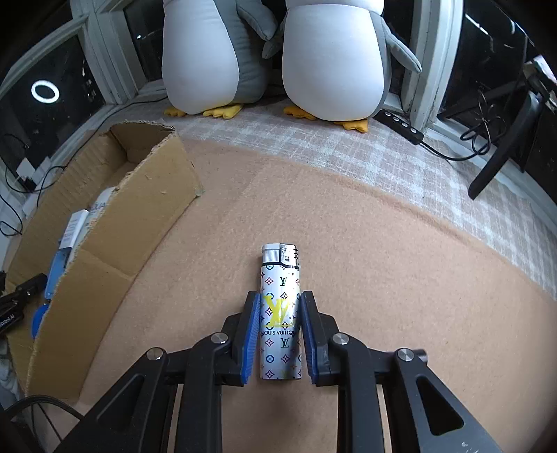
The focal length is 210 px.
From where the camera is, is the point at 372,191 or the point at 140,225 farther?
the point at 372,191

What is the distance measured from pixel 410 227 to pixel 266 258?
0.379ft

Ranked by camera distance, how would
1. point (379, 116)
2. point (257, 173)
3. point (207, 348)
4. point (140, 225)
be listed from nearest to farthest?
point (207, 348)
point (140, 225)
point (257, 173)
point (379, 116)

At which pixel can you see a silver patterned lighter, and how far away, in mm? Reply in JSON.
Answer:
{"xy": [280, 314], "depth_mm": 108}

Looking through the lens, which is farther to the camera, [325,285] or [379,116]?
[379,116]

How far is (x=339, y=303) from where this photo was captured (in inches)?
4.98

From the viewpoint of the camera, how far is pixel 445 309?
0.375ft

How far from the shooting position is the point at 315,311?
95 millimetres

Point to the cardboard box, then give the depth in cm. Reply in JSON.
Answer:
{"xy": [115, 223], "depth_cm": 10.5}

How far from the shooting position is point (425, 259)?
0.13m

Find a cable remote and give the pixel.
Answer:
(400,125)

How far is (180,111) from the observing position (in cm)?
26.7

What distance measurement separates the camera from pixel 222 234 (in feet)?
0.51

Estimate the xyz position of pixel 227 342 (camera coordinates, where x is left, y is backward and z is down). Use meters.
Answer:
(0.020, -0.073, 0.038)

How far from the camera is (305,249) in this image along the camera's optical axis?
0.15 m

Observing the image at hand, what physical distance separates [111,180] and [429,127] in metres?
0.43

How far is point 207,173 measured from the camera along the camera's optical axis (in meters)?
0.19

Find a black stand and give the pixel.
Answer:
(501, 146)

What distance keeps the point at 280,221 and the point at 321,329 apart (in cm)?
9.4

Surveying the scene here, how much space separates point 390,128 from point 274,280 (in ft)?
0.79

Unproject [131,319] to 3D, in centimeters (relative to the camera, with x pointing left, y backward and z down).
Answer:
(11.2, -12.7, 5.9)
